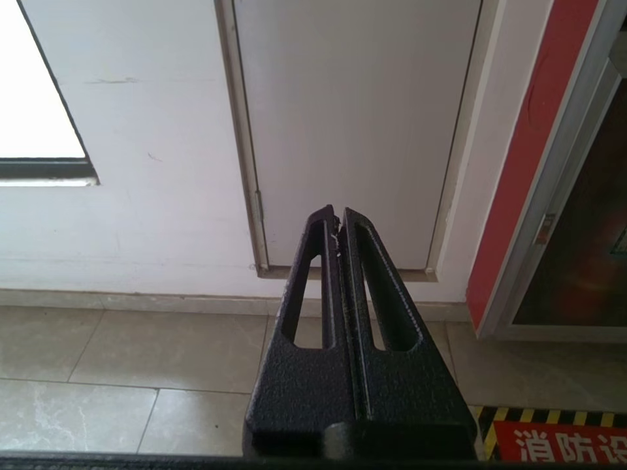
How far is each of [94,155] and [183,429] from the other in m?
0.80

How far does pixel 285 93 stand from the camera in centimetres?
100.5

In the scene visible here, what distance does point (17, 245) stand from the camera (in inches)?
52.91

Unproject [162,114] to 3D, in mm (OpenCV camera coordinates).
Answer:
(-367, -293, 1018)

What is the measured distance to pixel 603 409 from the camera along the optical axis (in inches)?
46.95

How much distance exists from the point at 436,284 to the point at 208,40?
37.19 inches

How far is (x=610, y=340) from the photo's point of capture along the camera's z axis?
1160mm

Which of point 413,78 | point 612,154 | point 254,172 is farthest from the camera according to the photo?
point 254,172

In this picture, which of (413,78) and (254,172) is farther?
(254,172)

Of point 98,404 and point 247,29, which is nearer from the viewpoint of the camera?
point 247,29

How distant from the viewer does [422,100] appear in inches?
39.42

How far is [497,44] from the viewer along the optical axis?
88.5cm

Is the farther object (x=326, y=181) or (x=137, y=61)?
(x=326, y=181)

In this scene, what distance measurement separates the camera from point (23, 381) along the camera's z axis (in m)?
1.29

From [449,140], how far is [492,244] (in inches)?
11.67

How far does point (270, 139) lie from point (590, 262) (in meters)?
0.82

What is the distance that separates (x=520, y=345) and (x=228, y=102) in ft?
3.71

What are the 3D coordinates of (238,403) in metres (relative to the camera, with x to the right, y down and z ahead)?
(-0.222, 0.497, 1.239)

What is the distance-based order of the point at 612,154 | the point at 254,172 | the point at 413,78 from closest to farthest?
1. the point at 612,154
2. the point at 413,78
3. the point at 254,172

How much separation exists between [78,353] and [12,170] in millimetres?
608

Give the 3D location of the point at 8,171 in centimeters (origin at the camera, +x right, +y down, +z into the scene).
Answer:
(-89.7, -18.7, 121.0)

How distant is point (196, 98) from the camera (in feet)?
3.25

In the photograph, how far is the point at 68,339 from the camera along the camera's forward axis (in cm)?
140.2
